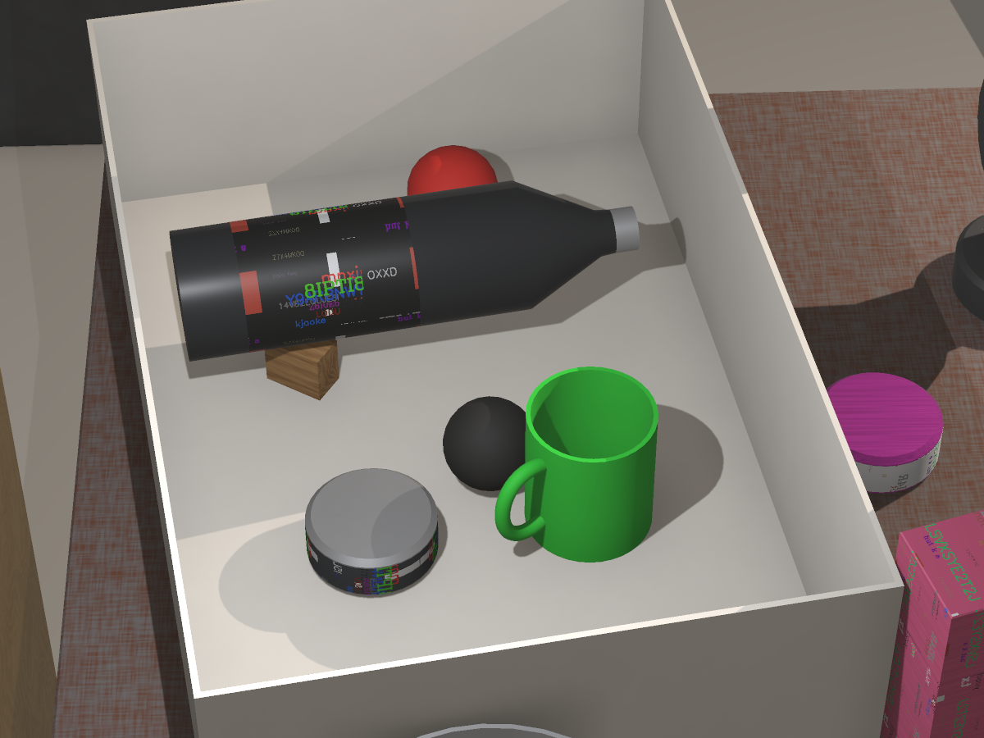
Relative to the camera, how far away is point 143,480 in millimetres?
1841

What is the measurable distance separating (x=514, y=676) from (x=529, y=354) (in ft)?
1.373

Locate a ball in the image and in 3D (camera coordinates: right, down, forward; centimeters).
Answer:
(485, 442), at (-0.4, 4.7, 178.7)

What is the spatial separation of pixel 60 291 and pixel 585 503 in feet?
4.912

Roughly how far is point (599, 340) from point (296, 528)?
0.872 feet

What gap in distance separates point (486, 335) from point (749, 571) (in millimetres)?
273

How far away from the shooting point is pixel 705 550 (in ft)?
5.884

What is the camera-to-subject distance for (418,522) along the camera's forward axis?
176.4 cm

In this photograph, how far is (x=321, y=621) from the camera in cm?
175.3

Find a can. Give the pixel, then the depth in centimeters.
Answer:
[371,531], 175.9 centimeters

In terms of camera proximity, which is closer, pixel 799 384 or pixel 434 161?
pixel 799 384

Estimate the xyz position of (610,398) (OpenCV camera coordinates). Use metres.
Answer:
(0.076, 0.019, 1.791)

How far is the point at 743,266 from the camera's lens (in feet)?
5.936

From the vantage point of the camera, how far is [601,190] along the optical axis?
80.24 inches

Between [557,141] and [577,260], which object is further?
[557,141]

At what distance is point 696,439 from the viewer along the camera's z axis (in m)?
1.862

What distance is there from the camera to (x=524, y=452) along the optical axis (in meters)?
1.797

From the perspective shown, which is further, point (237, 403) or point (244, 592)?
point (237, 403)

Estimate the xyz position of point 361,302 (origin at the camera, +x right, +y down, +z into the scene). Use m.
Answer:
(-0.086, -0.043, 1.824)
